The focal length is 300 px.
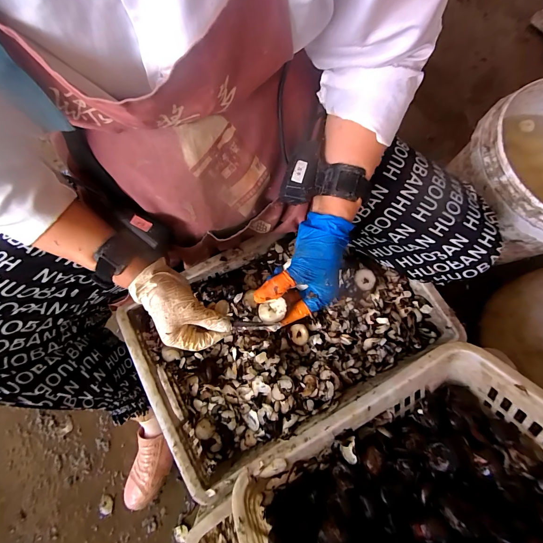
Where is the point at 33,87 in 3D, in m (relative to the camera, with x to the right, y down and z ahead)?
(-0.158, -0.121, 0.186)

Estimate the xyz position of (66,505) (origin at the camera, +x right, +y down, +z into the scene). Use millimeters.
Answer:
(-445, 505, 627)

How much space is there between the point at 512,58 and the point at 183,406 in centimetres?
162.7

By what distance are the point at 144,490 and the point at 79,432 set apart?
0.218m

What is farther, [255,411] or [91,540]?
[91,540]

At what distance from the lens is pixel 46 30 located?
160 mm

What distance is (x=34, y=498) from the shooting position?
0.619 meters

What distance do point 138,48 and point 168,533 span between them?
0.822 m

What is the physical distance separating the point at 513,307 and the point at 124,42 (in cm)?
78.1

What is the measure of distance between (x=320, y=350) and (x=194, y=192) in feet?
1.108

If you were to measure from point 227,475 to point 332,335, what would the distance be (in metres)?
0.263

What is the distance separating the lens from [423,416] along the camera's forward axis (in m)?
0.406

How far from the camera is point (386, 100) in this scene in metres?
0.302

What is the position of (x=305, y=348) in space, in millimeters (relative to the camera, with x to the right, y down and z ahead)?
(59, 138, 537)

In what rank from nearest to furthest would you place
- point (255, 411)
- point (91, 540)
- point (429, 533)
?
point (429, 533) < point (255, 411) < point (91, 540)

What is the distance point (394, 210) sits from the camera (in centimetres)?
41.0

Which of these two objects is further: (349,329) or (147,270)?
(349,329)

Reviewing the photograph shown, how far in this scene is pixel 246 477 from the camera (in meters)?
0.346

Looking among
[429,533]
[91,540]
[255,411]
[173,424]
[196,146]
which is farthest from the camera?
[91,540]

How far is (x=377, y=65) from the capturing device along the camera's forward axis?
0.926 ft

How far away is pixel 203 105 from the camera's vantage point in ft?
0.744

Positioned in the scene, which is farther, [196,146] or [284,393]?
[284,393]

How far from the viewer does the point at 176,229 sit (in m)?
0.376
